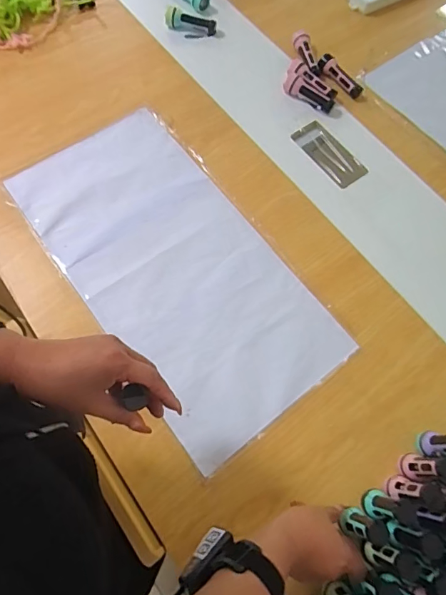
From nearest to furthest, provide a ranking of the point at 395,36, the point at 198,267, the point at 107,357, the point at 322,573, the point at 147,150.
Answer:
the point at 107,357 → the point at 322,573 → the point at 198,267 → the point at 147,150 → the point at 395,36

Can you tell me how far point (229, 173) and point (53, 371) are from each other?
20.66 inches

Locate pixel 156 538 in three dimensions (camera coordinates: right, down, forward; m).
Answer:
(-0.086, 0.311, 0.558)

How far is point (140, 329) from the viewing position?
0.652 m

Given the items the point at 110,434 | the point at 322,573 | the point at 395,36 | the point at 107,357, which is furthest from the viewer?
the point at 395,36

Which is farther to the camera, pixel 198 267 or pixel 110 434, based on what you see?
pixel 198 267

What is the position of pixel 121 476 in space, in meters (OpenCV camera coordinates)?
(-0.138, 0.243, 0.584)

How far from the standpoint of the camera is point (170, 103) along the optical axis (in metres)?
0.815

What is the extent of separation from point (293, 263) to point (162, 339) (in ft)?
0.825

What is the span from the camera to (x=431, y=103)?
0.891m

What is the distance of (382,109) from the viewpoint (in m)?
0.820

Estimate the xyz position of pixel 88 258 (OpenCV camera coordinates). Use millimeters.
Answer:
(-222, -65, 697)

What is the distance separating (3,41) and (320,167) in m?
0.685

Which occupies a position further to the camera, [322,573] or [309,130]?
[309,130]

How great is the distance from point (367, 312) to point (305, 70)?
489 millimetres

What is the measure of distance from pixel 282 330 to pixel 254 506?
0.248m

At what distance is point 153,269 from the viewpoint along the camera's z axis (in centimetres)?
69.0

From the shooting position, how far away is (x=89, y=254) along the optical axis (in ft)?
2.296

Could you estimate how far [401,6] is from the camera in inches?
36.63

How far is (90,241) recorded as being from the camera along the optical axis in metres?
0.707

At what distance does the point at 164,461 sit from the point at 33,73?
0.772 meters

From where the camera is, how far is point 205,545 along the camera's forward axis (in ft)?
1.549
